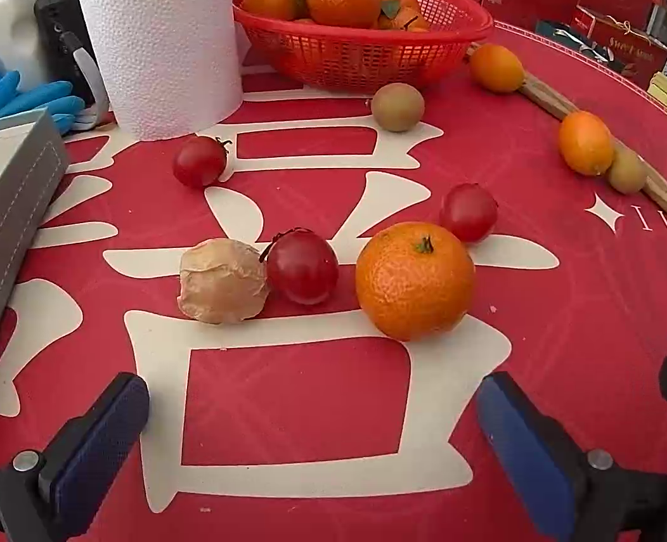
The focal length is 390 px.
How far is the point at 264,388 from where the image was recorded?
11.2cm

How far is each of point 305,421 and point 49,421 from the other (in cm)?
8.7

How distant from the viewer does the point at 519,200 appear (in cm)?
16.5

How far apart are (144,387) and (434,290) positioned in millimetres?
89

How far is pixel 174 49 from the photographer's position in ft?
0.479

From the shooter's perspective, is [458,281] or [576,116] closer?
[458,281]

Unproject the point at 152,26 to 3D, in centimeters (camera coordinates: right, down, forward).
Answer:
(-7.7, -10.7, 13.2)

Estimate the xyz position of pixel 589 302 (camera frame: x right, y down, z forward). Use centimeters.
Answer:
(10.6, 1.3, 13.5)

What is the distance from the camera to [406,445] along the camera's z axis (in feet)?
0.341

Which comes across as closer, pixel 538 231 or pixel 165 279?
pixel 165 279

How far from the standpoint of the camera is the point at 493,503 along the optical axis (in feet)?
0.307

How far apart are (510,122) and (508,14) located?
125.0 centimetres

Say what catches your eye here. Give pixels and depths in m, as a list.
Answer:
- papery tan husked fruit (223, 281): 0.110 m
- large orange mandarin (414, 281): 0.103 m
- dark red cherry tomato (302, 267): 0.116 m
- white paper towel roll (160, 33): 0.137 m

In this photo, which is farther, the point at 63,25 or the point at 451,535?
the point at 63,25

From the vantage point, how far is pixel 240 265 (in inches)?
4.45

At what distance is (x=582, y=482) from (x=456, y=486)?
0.046m

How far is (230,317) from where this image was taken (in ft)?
0.382

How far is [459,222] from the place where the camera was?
0.446 feet
